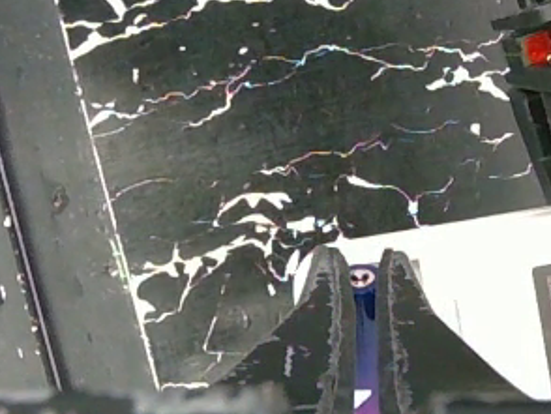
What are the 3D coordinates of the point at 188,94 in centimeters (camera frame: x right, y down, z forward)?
(-4.2, -5.6, 37.0)

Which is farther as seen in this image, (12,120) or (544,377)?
(12,120)

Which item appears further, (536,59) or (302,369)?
(536,59)

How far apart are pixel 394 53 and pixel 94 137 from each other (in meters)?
0.16

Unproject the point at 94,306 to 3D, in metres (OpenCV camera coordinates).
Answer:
(-0.084, 0.046, 0.362)

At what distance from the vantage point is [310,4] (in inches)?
15.07

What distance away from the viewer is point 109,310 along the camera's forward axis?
1.189ft

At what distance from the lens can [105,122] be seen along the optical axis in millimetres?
363

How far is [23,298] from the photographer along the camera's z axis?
35.2 centimetres

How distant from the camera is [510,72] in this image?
16.2 centimetres

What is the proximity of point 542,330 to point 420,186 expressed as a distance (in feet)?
0.80

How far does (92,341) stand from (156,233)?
58mm

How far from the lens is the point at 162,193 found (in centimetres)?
36.6

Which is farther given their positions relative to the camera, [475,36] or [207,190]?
[475,36]

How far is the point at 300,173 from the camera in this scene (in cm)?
37.8

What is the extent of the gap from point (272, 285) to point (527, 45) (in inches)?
9.66

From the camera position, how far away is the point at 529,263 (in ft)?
0.48

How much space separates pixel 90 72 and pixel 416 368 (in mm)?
308

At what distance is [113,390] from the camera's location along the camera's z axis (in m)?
0.36

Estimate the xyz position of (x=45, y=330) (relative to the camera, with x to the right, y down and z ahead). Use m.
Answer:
(-0.105, 0.057, 0.359)

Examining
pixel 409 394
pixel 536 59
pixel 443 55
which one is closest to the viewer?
pixel 409 394

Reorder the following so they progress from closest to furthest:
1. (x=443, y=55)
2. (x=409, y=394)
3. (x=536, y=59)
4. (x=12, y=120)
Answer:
(x=409, y=394) → (x=536, y=59) → (x=12, y=120) → (x=443, y=55)

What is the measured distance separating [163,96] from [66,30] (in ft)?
0.18
